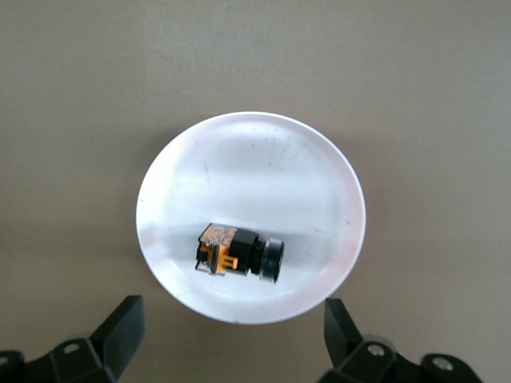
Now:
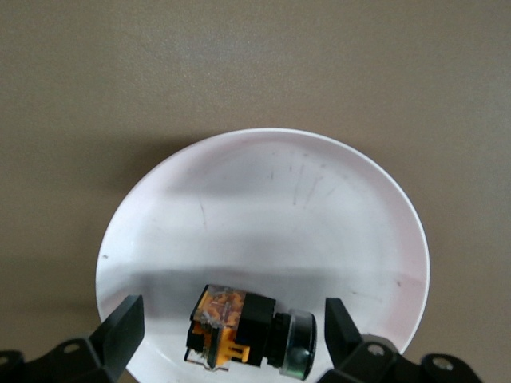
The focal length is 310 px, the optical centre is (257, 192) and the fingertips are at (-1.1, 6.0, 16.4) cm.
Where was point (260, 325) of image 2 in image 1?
[245, 245]
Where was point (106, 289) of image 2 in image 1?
[144, 224]
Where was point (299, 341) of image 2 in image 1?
[271, 257]
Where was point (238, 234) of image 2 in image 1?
[231, 187]
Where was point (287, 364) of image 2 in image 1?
[263, 270]
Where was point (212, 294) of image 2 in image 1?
[214, 228]
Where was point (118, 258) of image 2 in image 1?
[150, 203]
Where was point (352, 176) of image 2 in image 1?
[309, 145]
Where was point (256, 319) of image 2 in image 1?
[242, 242]
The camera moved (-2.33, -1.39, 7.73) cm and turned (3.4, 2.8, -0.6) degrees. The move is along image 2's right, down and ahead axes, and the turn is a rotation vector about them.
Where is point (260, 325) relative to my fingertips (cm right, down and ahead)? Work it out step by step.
In image 1: (245, 245)
Lens distortion: small
Without the rotation = (245, 245) rotated by (-3.4, -2.8, 0.6) degrees = (229, 264)
Parallax in y = 264 - 325 = -61 px
Pixels from centre = 264 - 192 = 72 px
Depth = (focal length × move down - pixels from centre × move ahead) / parallax = (310 × (-1.39) - 72 × 7.73) / (-61) = (-430.9 - 556.56) / (-61) = -987.46 / (-61) = 16.2 cm
Right of the camera = (x - centre x) × depth / focal length = (260 - 257) × 16.2 / 310 = 0.2 cm
Down from the camera = (y - centre y) × depth / focal length = (325 - 192) × 16.2 / 310 = 7.0 cm
Offset = (right, down, depth) - fingertips = (0.2, 7.0, 16.2) - (-1.1, 6.0, 16.4) = (1.3, 1.0, -0.2) cm
Between the fingers? maybe
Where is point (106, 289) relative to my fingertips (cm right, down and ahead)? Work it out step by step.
In image 1: (144, 224)
Lens distortion: small
Without the rotation = (144, 224) rotated by (-3.4, -2.8, 0.6) degrees = (125, 242)
Parallax in y = 242 - 289 = -47 px
Pixels from centre = 242 - 192 = 50 px
Depth = (focal length × move down - pixels from centre × move ahead) / parallax = (310 × (-1.39) - 50 × 7.73) / (-47) = (-430.9 - 386.5) / (-47) = -817.4 / (-47) = 17.4 cm
Right of the camera = (x - centre x) × depth / focal length = (106 - 257) × 17.4 / 310 = -8.5 cm
Down from the camera = (y - centre y) × depth / focal length = (289 - 192) × 17.4 / 310 = 5.4 cm
Offset = (right, down, depth) - fingertips = (-8.5, 5.4, 17.4) - (-1.1, 6.0, 16.4) = (-7.4, -0.6, 1.0) cm
Between the fingers? no
